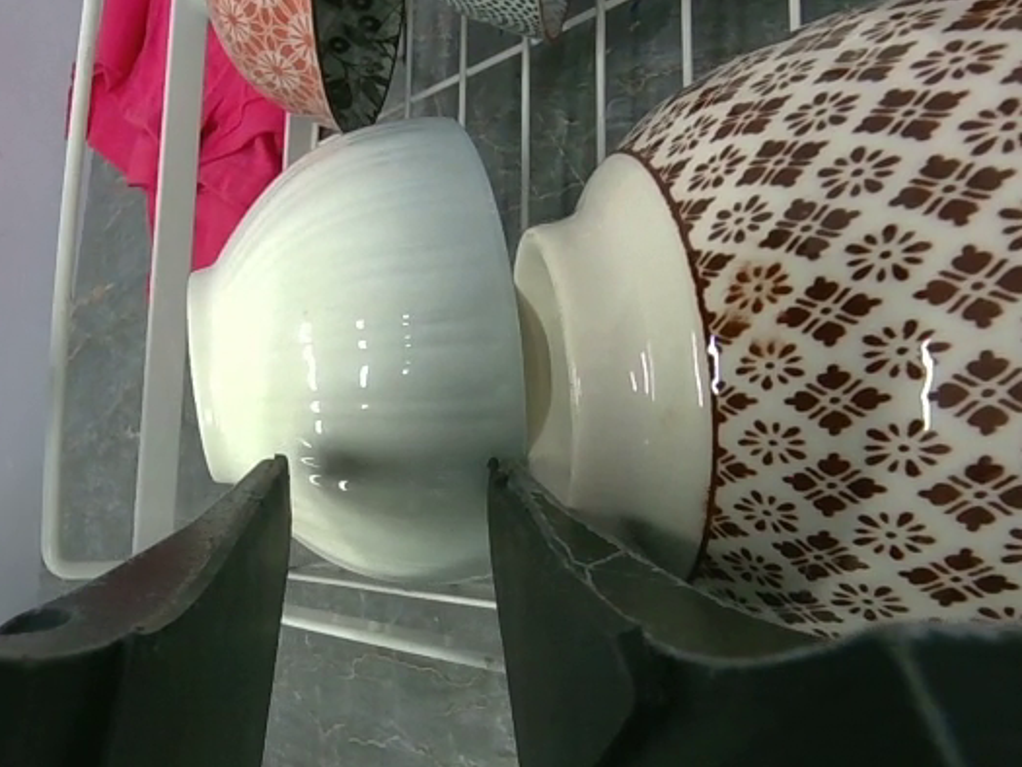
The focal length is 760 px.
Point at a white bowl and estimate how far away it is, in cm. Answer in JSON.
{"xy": [353, 324], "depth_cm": 14.3}
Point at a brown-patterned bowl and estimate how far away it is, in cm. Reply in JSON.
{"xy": [773, 304], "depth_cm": 8.9}
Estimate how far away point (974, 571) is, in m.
0.086
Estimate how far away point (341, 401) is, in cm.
14.4
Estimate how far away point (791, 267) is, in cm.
8.9
